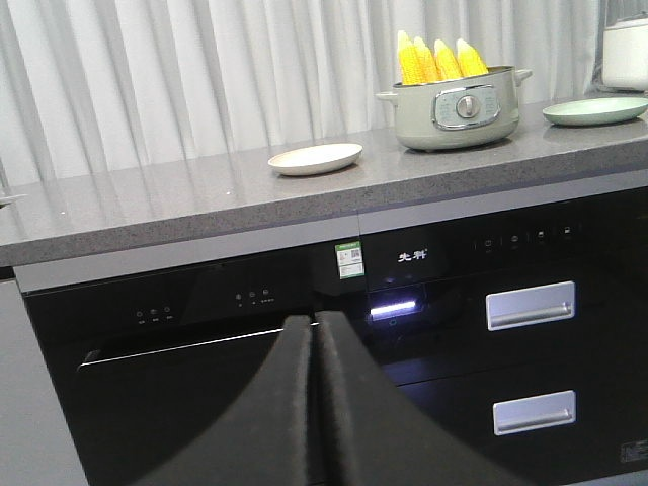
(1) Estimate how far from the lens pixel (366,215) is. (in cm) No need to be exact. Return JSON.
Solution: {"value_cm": 87}
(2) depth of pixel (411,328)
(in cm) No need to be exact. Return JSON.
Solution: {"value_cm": 94}
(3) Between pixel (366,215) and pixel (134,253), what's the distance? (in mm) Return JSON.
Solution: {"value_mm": 402}
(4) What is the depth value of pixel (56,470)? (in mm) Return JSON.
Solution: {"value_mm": 974}
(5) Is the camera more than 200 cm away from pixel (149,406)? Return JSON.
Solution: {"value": false}
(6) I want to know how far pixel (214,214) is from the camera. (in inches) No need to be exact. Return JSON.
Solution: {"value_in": 33}
